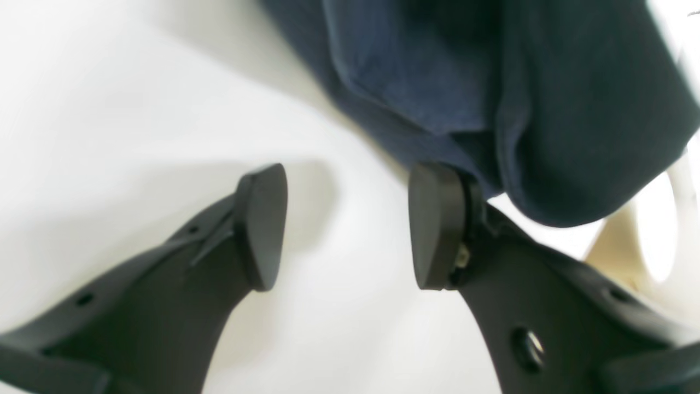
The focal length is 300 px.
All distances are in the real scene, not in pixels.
Now find how far the point at 193,262 is from the point at 473,234.
73 mm

Tell me the distance from the viewpoint to the point at 499,364.
79 mm

Estimate the distance from the camera to the point at 185,247.
69 mm

Depth estimate for the point at 242,268, please.
89 mm

How far is it from the point at 521,343 over to the point at 242,268?
78 mm

